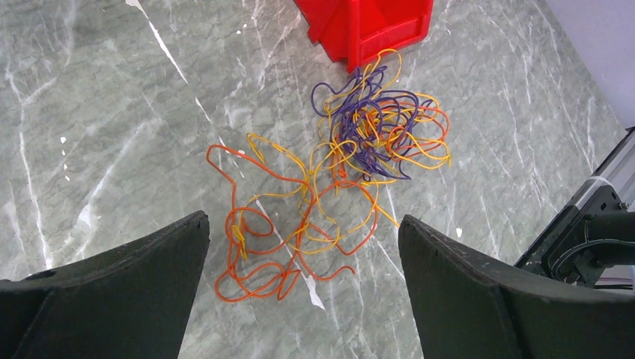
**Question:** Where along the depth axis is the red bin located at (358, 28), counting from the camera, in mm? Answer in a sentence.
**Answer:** The camera depth at the red bin is 285 millimeters.

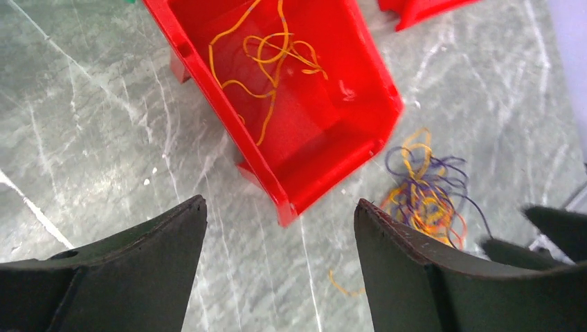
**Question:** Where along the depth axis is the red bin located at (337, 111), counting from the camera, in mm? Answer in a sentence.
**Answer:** The camera depth at the red bin located at (337, 111) is 285 millimeters.

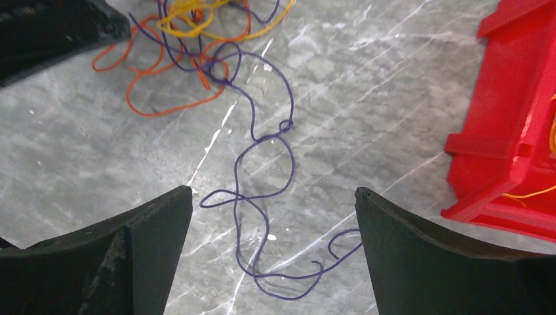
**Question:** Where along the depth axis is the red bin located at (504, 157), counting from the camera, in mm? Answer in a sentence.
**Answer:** The camera depth at the red bin is 160 millimeters.

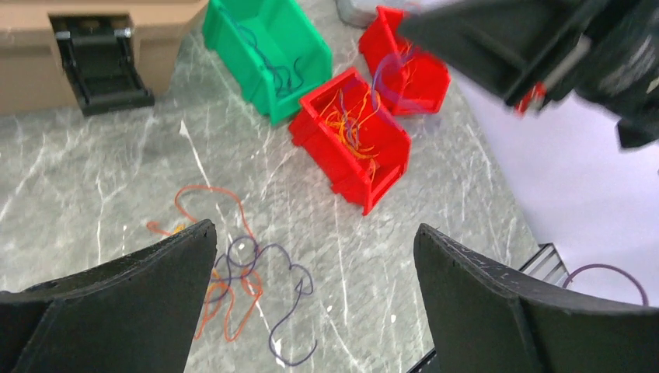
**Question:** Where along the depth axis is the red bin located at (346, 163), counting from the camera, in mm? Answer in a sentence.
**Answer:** The camera depth at the red bin located at (346, 163) is 449 millimeters.

